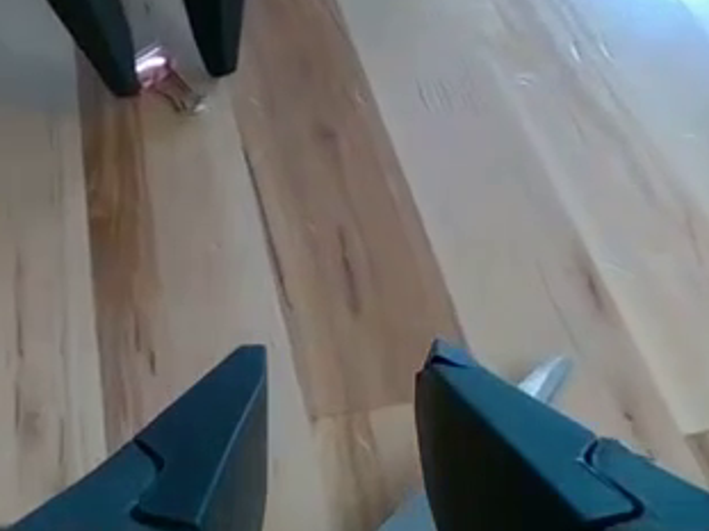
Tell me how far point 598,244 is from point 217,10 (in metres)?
0.125

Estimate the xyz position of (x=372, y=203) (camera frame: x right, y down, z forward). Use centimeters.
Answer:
(0.4, -1.7, 20.5)

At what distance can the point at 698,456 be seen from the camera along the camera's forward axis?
0.595 feet

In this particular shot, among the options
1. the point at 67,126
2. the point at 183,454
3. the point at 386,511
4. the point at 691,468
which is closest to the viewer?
the point at 183,454

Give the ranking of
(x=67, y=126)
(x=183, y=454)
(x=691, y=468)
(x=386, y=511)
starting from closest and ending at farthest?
(x=183, y=454) → (x=386, y=511) → (x=691, y=468) → (x=67, y=126)

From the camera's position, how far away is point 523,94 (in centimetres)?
24.4

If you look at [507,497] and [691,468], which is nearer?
[507,497]

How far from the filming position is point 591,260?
210mm

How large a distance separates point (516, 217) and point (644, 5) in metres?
0.128

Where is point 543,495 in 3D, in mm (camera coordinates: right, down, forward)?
(17, 20, 68)

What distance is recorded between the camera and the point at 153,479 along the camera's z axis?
2.53 inches

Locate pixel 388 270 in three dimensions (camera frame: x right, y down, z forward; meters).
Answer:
(0.008, 0.001, 0.194)

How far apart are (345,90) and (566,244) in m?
0.080

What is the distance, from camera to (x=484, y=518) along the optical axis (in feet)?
0.267

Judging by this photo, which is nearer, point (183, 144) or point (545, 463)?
point (545, 463)

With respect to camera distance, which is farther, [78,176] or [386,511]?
[78,176]

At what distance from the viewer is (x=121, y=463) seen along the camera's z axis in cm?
6.7

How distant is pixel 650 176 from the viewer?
0.767ft

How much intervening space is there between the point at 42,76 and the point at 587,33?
186 mm

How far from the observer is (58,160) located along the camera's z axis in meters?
0.192

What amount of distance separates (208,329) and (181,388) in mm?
16

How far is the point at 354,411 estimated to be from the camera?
16.9 centimetres

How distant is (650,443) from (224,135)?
13.5 cm
